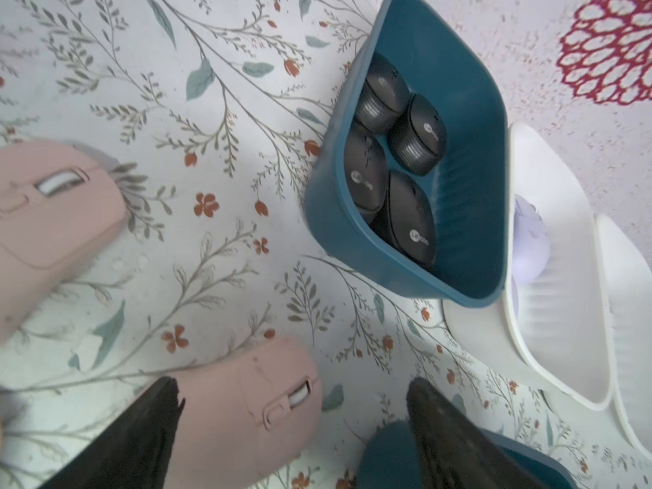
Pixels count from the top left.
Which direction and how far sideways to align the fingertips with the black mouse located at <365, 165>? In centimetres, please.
right: 6

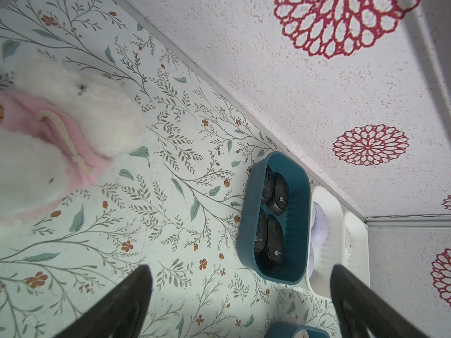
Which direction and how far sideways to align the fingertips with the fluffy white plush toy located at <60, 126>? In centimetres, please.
left: 17

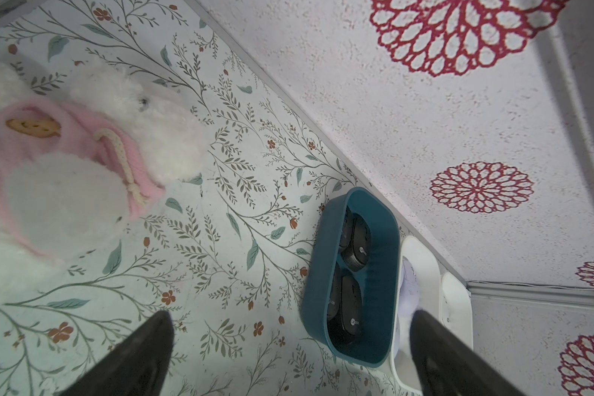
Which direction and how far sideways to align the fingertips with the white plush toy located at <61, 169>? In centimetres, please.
left: 11

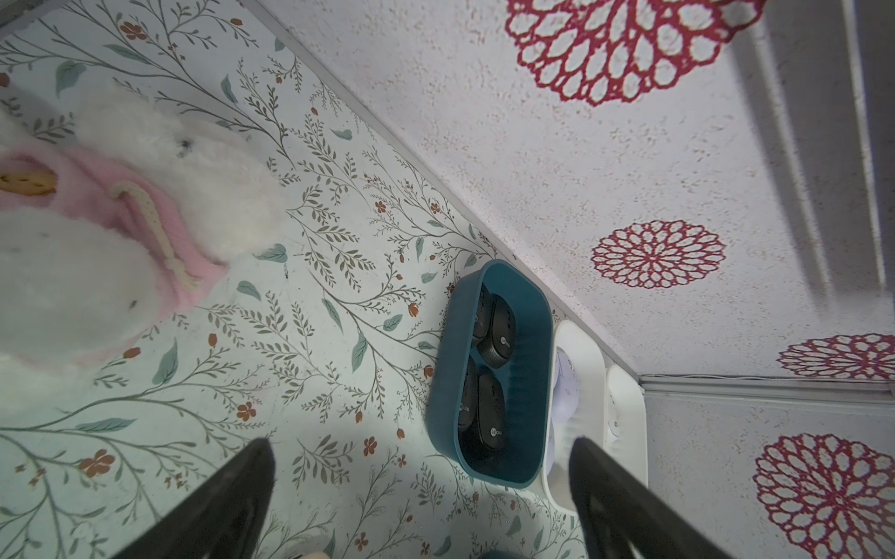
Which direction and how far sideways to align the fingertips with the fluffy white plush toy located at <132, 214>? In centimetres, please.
left: 16

